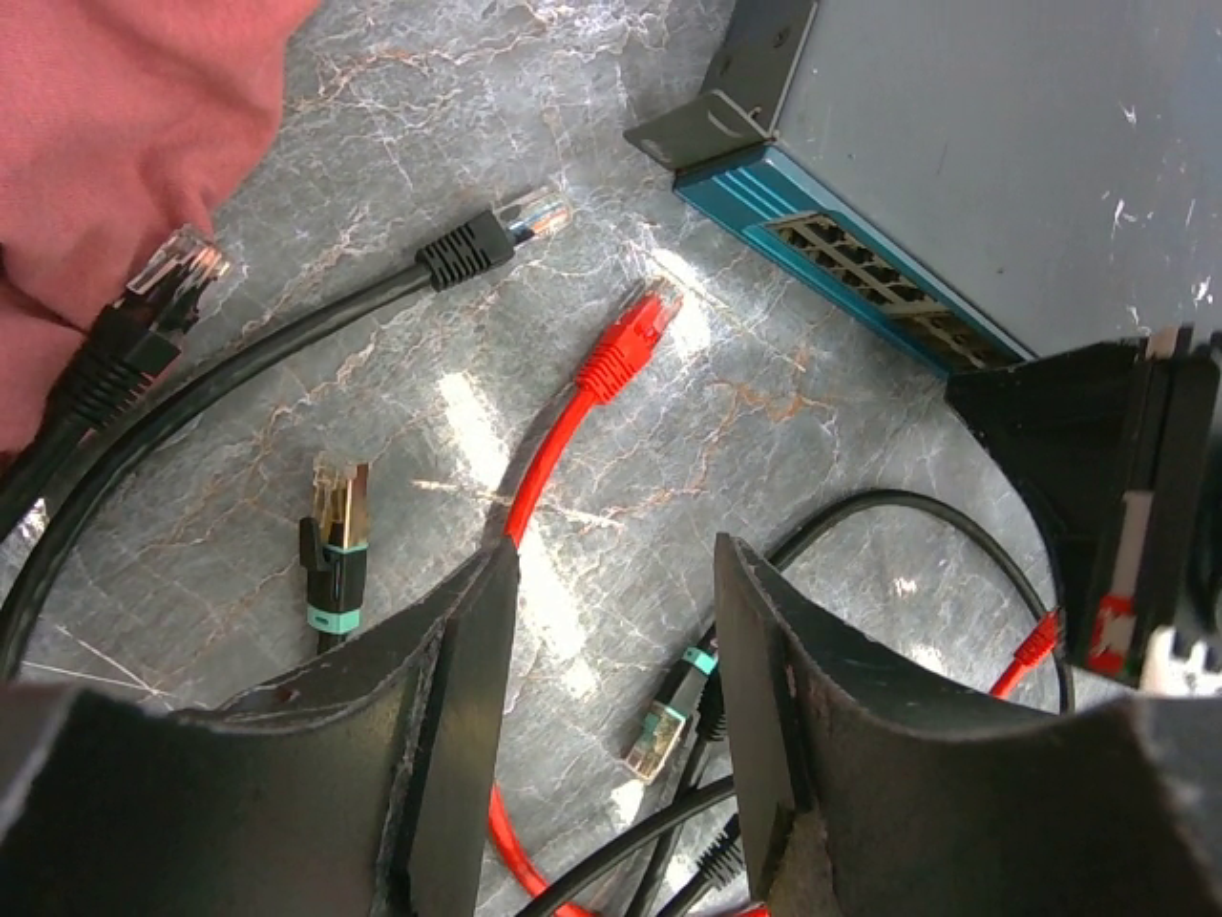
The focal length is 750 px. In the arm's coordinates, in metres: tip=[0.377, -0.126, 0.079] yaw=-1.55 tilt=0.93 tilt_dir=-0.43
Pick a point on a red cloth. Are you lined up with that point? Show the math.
Red cloth: at (142, 104)
Going straight down, the gripper lands at: (492, 512)
Gap right in the image ≈ -0.078 m
Gap up in the image ≈ 0.087 m
Image right, in the arm's axes = (cos(yaw), sin(yaw)) = (cos(-1.55), sin(-1.55)) = (0.021, -1.000)
Image up, in the arm's axes = (-sin(yaw), cos(yaw)) = (1.000, 0.021)
Move = gap right × image right + gap up × image up = -0.078 × (0.021, -1.000) + 0.087 × (1.000, 0.021) = (0.085, 0.080) m
New position = tip + move = (0.377, -0.126) + (0.085, 0.080) = (0.462, -0.046) m
Distance to move = √(0.085² + 0.080²) = 0.117 m
Lined up (within 0.02 m)? 0.117 ≥ 0.02, so no
